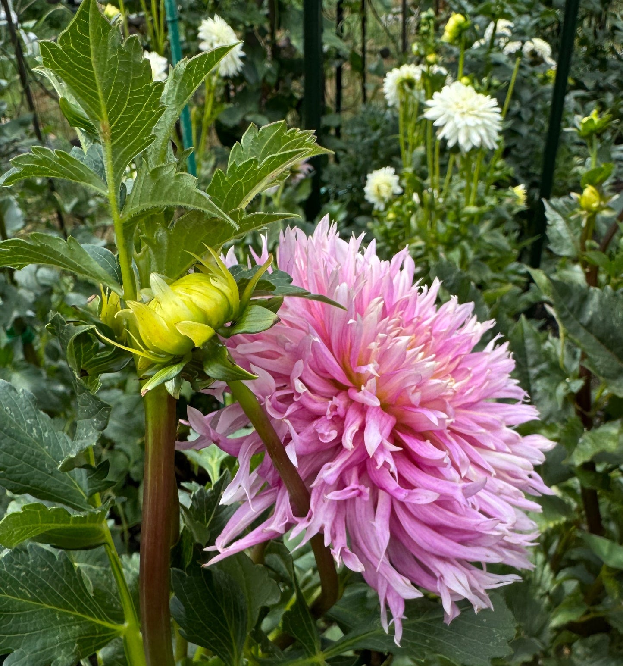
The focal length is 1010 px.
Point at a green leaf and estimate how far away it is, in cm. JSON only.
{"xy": [196, 236], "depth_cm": 40.6}
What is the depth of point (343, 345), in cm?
47.9
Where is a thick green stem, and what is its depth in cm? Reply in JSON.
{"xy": [292, 489], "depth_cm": 43.8}
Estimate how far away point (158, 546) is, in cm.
42.0
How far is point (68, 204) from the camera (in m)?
1.243
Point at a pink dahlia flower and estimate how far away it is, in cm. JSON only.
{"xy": [386, 431], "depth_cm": 46.2}
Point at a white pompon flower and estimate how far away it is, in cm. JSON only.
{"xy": [465, 117], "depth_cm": 131.1}
